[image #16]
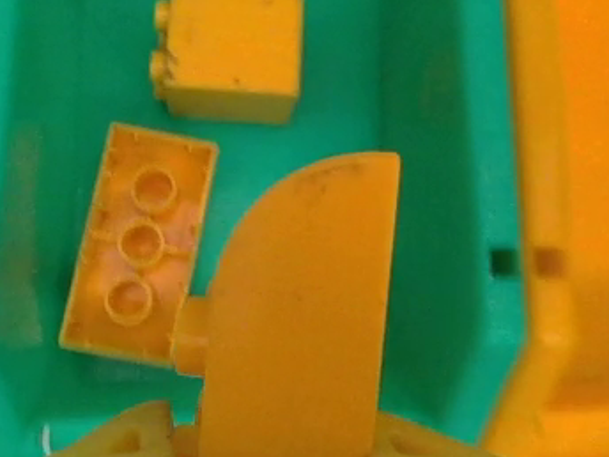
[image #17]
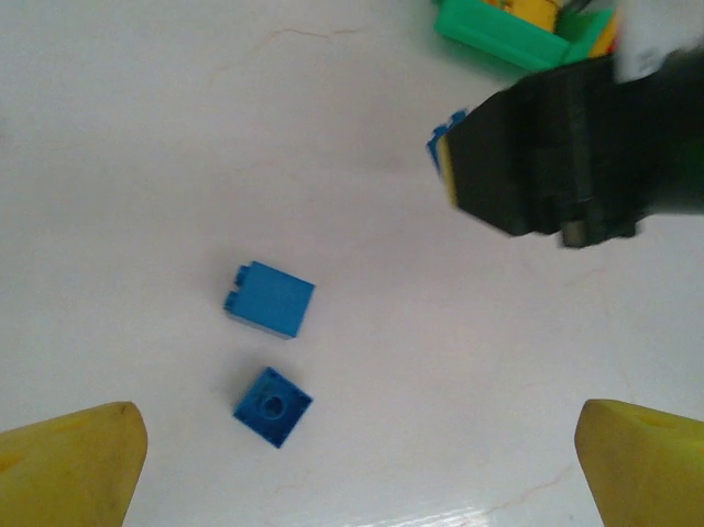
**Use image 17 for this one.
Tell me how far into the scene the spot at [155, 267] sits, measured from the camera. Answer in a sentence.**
That's 25.1cm.

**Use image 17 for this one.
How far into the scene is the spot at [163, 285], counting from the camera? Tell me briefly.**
Around 25.0cm.

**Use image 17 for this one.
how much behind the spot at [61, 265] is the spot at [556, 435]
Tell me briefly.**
Estimated 7.0cm.

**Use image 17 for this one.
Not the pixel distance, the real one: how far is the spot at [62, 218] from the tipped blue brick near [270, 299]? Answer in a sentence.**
My estimate is 12.8cm.

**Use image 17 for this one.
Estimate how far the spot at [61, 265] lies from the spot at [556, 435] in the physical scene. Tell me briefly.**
~33.7cm

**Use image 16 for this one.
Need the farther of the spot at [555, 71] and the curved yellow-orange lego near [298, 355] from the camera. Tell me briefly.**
Probably the spot at [555, 71].

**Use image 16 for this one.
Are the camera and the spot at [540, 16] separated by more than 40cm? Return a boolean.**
false

